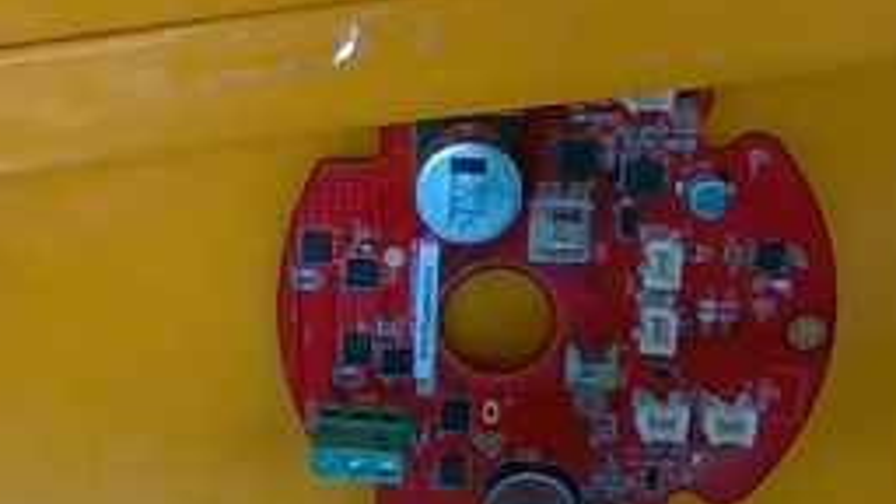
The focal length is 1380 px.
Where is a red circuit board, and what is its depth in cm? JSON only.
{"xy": [603, 411], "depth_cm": 23.4}
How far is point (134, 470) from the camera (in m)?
0.252
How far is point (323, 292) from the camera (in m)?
0.236
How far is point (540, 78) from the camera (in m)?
0.160
